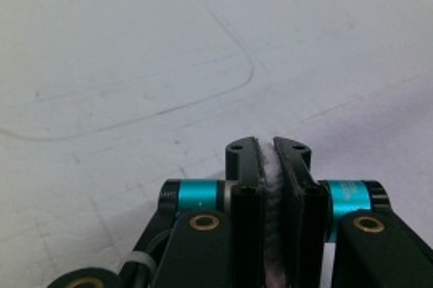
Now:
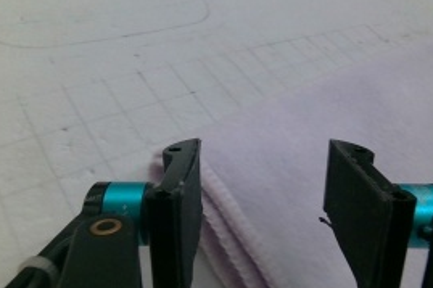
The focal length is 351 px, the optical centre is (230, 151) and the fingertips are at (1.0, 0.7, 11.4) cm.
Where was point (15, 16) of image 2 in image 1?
[29, 92]
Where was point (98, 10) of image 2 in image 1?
[128, 75]
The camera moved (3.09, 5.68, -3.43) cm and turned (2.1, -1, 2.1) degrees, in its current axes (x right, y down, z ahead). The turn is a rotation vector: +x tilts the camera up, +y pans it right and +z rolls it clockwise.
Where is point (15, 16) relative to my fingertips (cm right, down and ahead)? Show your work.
Same point in image 1: (29, 92)
Lens distortion: small
Without the rotation = (29, 92) rotated by (-2.1, 1, -2.1) degrees = (36, 113)
Shift in y = 113 - 16 = 97 px
Pixels from centre = 113 - 151 = -38 px
Depth = (focal length * move down - pixels from centre * move ahead) / shift = (351 * 5.68 - (-38) * (-3.43)) / 97 = (1993.68 - 130.34) / 97 = 1863.34 / 97 = 19.2 cm
Right of the camera = (x - centre x) * depth / focal length = (15 - 230) * 19.2 / 351 = -11.8 cm
Down from the camera = (y - centre y) * depth / focal length = (16 - 151) * 19.2 / 351 = -7.4 cm
From the fingertips = (right, down, depth) - fingertips = (-11.8, -7.4, 19.2) - (1.0, 0.7, 11.4) = (-12.8, -8.1, 7.8) cm
Is that point where the fingertips would close? no
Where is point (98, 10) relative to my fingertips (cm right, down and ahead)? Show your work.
Same point in image 1: (128, 75)
Lens distortion: small
Without the rotation = (128, 75) rotated by (-2.1, 1, -2.1) degrees = (133, 92)
Shift in y = 92 - 10 = 82 px
Pixels from centre = 92 - 151 = -59 px
Depth = (focal length * move down - pixels from centre * move ahead) / shift = (351 * 5.68 - (-59) * (-3.43)) / 82 = (1993.68 - 202.37) / 82 = 1791.31 / 82 = 21.8 cm
Right of the camera = (x - centre x) * depth / focal length = (98 - 230) * 21.8 / 351 = -8.2 cm
Down from the camera = (y - centre y) * depth / focal length = (10 - 151) * 21.8 / 351 = -8.8 cm
From the fingertips = (right, down, depth) - fingertips = (-8.2, -8.8, 21.8) - (1.0, 0.7, 11.4) = (-9.2, -9.5, 10.4) cm
Is that point where the fingertips would close? no
